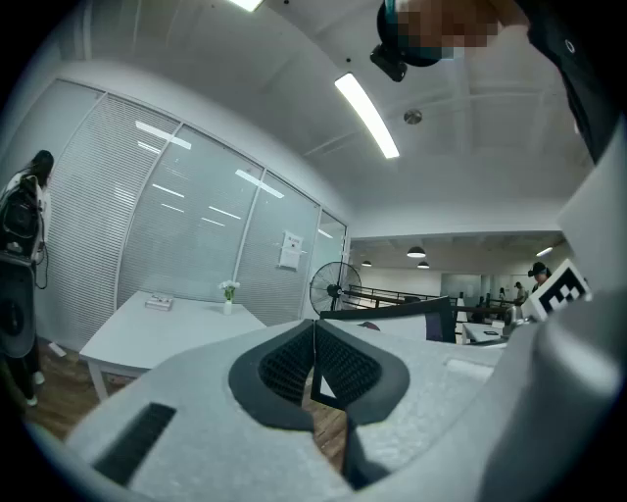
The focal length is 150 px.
The distance from the camera to pixel [353, 206] is 328 cm.
Taking pixel [276, 153] as the reference, pixel [433, 256] is farther away by 393 cm.
Seen from the camera, pixel [179, 284] lies at a depth of 105 cm.
When pixel [291, 209] and pixel [186, 201] are compared by camera distance, the farther is pixel [291, 209].
The estimated distance from pixel [186, 201] to pixel [276, 153] is 131 cm.
The estimated depth of pixel [367, 139] from the camera is 215 cm.
